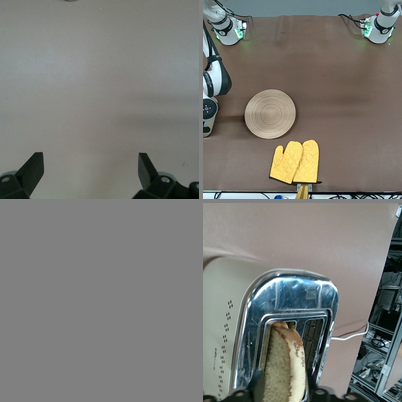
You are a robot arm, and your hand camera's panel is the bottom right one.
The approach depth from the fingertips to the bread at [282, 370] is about 1.8 cm.
